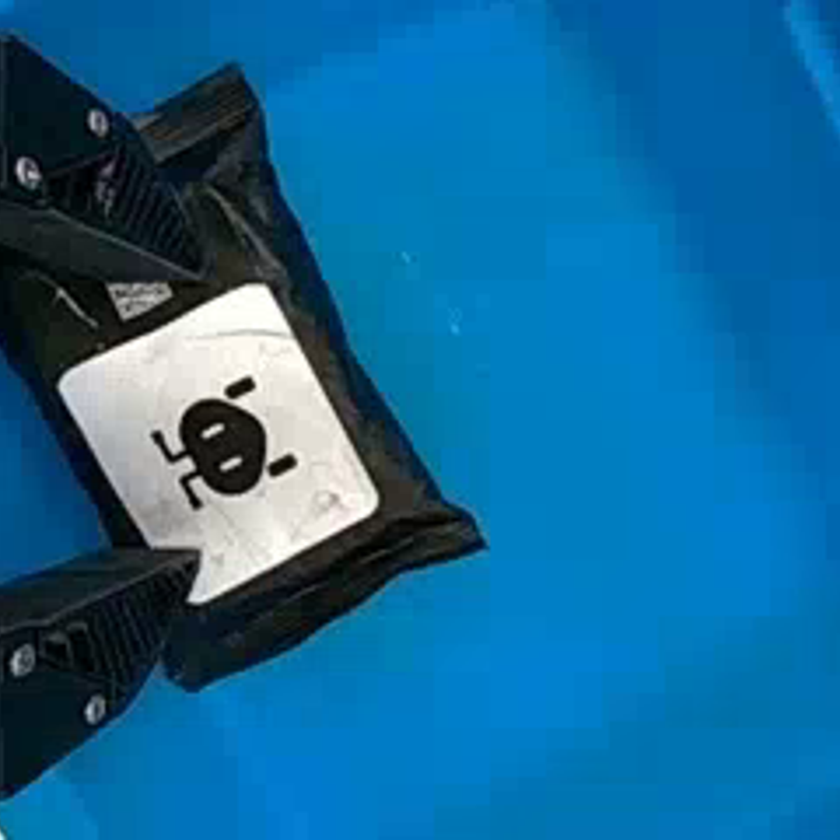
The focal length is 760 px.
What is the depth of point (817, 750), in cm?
24.8
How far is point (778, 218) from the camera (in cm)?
19.4
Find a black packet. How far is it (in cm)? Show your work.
Location: (250, 463)
Edge pixels: (72, 458), (337, 316)
Size in the image = sqrt((337 - 72)^2 + (458 - 316)^2) = 301 px
Actual size: about 7.3 cm
Depth = focal length * actual size / size in the image = 760 * 7.3 / 301 = 18.4 cm
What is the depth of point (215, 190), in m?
0.183
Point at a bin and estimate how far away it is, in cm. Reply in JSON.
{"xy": [778, 638], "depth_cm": 24.4}
